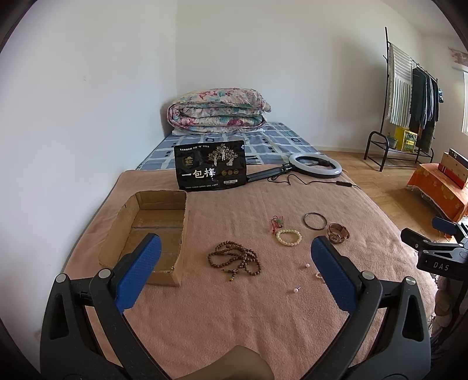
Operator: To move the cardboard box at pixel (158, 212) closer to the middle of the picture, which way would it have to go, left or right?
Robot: Right.
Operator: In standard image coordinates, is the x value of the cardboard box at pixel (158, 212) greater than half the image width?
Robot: No.
